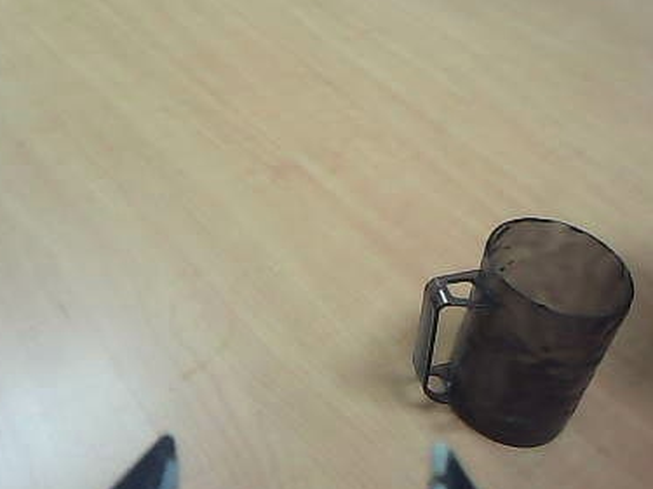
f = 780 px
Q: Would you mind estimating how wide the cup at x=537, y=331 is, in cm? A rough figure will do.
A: 9 cm.
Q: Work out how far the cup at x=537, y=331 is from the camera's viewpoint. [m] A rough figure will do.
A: 0.37 m.
